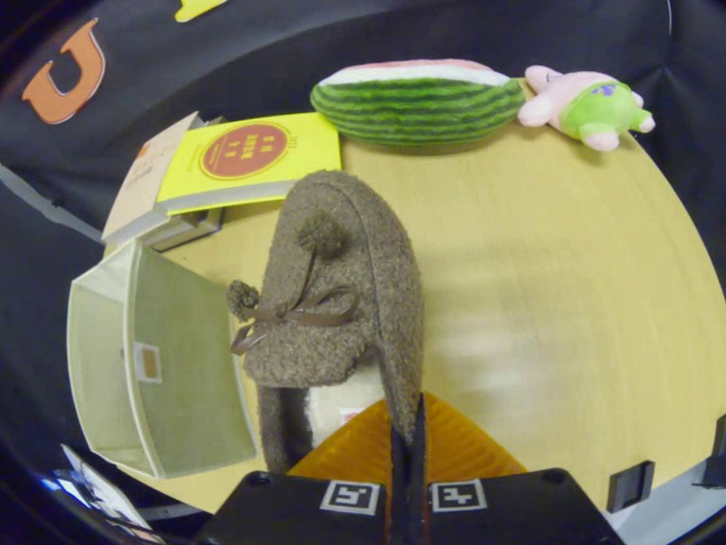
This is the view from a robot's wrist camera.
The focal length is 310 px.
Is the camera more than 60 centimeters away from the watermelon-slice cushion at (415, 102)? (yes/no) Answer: no
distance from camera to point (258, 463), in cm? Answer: 30.3
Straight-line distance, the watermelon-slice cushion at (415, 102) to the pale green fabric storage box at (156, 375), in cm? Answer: 43.7
